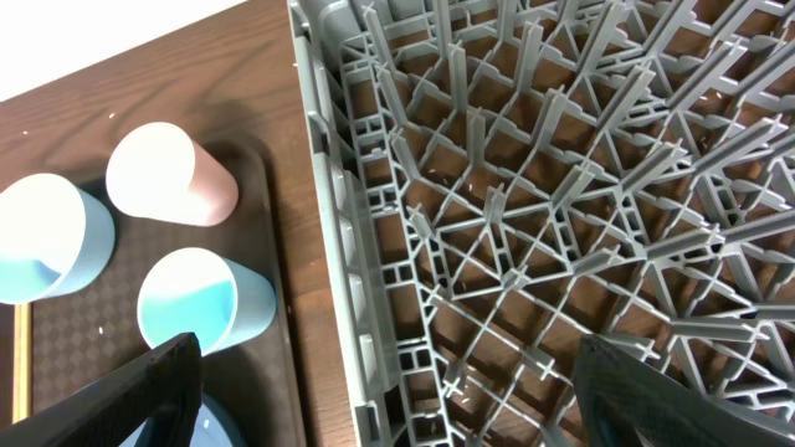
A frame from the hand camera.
Under 50cm from my fingertips to the grey rack @ (634, 211)? (yes/no)
Answer:
Yes
